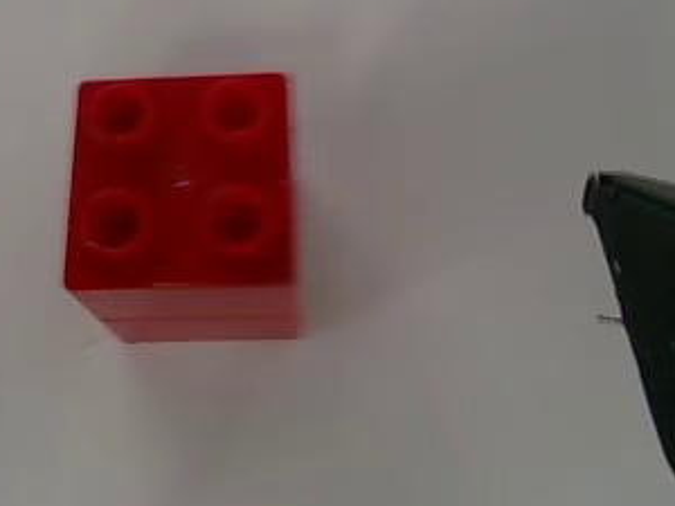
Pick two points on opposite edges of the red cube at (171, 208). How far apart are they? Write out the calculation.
Physical span: about 3.1 cm
Edges: (68, 212), (295, 204)
Span in the image = sqrt((295 - 68)^2 + (212 - 204)^2) = 227 px
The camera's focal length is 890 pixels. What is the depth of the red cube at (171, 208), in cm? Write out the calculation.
Distance = focal length * physical span / span in the image = 890 * 3.1 / 227 = 12.2 cm
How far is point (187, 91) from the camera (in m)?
0.128
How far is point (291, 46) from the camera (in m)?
0.174
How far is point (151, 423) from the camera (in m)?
0.142
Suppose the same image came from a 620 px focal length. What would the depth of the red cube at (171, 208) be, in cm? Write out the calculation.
Distance = focal length * physical span / span in the image = 620 * 3.1 / 227 = 8.5 cm
